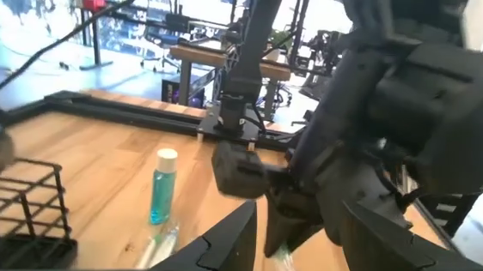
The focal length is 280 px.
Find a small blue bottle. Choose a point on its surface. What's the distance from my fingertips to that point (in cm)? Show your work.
Where the fingertips would meet: at (300, 205), depth ≈ 11.0 cm
Small blue bottle: at (165, 171), depth ≈ 31.0 cm
Forward = object depth - fingertip depth = 31.0 - 11.0 = 20.0 cm
Right of the fingertips ≈ -13.2 cm
Down from the fingertips ≈ -0.3 cm
Straight-line distance = sqrt(forward^2 + right^2 + down^2) = sqrt(20.0^2 + (-13.2)^2 + (-0.3)^2) = 24.0 cm
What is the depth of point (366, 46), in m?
0.187
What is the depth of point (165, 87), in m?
2.268
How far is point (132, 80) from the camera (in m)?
3.386
